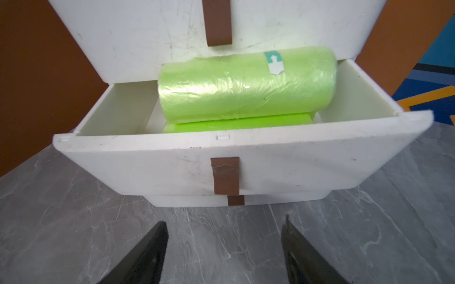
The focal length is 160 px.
fingertip centering move for the top roll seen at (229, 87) (cm; count right and up as positive): [+0.4, +6.7]
fingertip centering move for the bottom drawer seen at (324, 156) (cm; count right and up as positive): [+7.3, +2.6]
the bottom drawer seen at (324, 156) forward separation from the gripper tips along the tool axis (cm): 3.5
